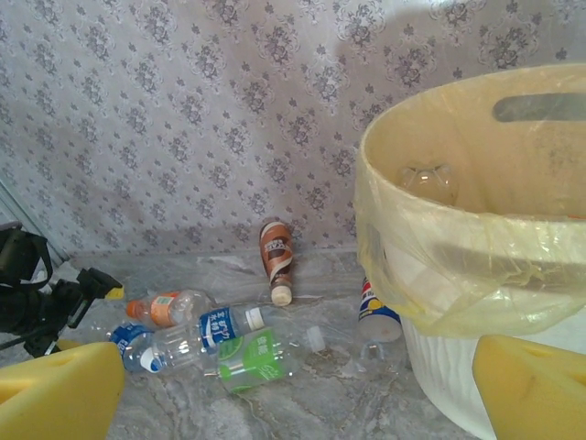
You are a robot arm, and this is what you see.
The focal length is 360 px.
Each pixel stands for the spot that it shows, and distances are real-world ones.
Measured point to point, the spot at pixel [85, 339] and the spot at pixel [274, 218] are 40.4 cm apart.
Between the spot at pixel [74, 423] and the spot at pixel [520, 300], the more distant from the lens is the spot at pixel [520, 300].
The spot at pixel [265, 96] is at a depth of 55.2 cm.
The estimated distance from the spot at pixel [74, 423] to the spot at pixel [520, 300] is 22.2 cm.
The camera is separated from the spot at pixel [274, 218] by 69.2 cm.
